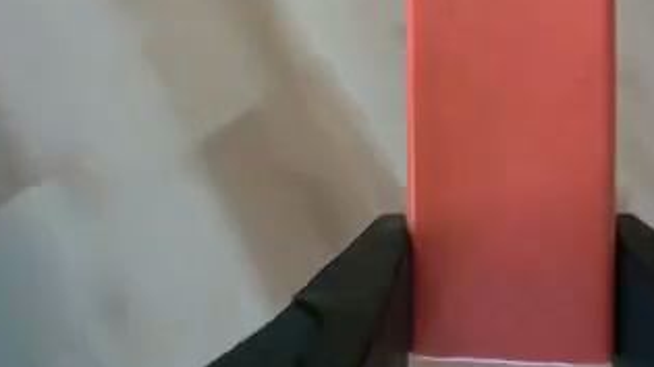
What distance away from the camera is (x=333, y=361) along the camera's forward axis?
0.212 ft

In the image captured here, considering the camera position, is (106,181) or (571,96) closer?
(571,96)

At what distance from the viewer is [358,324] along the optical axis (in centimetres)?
7.2

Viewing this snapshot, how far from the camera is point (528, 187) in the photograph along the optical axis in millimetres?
91

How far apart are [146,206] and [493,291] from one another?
0.123 m

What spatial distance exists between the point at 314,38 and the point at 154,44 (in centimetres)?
4.7

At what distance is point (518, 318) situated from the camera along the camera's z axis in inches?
3.65

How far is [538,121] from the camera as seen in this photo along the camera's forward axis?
9.0 cm

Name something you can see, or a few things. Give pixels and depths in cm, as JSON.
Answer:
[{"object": "red bar", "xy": [509, 146], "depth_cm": 9.2}]

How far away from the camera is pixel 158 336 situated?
191mm

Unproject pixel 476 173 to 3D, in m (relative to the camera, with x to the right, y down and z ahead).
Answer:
(0.021, -0.001, 0.094)

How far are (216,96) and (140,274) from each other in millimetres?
52

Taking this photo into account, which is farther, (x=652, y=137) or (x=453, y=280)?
(x=652, y=137)

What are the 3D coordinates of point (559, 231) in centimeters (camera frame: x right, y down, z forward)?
(3.2, 0.7, 9.0)

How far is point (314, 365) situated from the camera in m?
0.064

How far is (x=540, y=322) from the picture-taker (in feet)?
0.301

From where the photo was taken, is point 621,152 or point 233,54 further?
point 233,54

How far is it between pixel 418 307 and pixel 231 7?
116 mm
